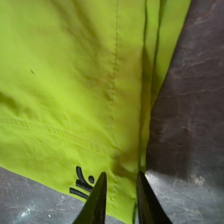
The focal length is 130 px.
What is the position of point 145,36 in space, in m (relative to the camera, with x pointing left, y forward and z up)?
(-0.024, 0.087, 0.051)

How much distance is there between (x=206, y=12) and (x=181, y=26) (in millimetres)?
16

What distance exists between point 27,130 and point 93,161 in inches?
3.09

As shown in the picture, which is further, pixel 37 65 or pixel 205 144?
pixel 37 65

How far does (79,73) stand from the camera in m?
0.100

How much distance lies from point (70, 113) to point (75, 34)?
6.0 centimetres

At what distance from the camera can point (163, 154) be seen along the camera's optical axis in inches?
3.95

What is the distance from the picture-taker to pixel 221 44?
7.7cm

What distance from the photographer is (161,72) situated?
0.091 m

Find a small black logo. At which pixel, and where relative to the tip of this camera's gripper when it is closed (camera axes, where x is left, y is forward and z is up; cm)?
[83,184], offset (3.3, 3.4, -2.0)

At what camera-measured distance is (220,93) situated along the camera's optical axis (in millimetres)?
81

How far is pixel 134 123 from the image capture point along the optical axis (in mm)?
97

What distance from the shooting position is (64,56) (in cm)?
10.1

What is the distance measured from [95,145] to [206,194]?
0.095 metres

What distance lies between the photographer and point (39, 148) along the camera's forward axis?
0.471ft

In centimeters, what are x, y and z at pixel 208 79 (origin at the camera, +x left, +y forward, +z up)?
(-6.7, 8.2, 2.1)

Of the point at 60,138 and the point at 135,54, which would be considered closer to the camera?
the point at 135,54
